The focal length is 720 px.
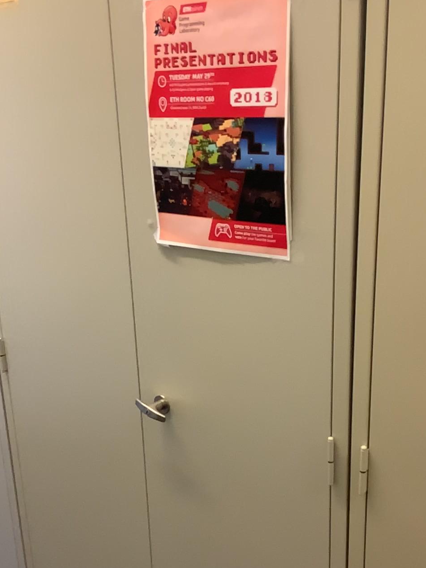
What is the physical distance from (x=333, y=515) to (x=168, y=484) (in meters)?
0.42

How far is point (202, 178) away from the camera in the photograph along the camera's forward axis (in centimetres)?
125

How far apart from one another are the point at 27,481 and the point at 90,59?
1115 mm

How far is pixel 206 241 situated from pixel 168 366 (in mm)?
293

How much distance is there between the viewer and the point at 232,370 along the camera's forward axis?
1.33 m

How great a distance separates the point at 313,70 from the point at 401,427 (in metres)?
0.57

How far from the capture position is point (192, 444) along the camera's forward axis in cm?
145

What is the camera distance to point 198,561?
1.52 metres

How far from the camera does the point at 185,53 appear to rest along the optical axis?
1.23 meters

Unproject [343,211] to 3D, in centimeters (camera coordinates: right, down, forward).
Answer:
(20, -11, 111)

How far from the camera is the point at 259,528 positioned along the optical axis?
137cm

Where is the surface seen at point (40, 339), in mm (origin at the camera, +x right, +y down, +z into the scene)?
(-410, 133, 1707)

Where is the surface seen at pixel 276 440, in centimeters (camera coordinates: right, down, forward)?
(12, 29, 130)

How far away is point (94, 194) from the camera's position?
1.47 meters

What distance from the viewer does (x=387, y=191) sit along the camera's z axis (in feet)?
3.46

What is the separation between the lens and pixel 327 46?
1.06 meters

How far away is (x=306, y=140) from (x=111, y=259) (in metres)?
0.53
